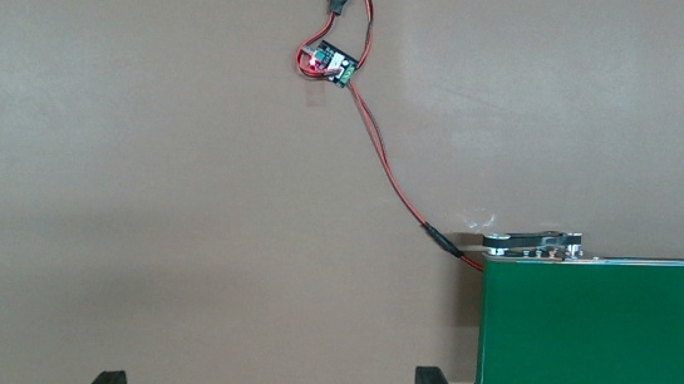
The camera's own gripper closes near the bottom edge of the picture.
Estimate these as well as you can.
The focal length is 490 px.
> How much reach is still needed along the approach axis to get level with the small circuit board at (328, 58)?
Around 40.6 centimetres
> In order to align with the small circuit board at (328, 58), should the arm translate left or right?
Right
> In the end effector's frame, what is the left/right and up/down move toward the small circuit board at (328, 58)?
Right: 3.6 centimetres; up: 18.4 centimetres
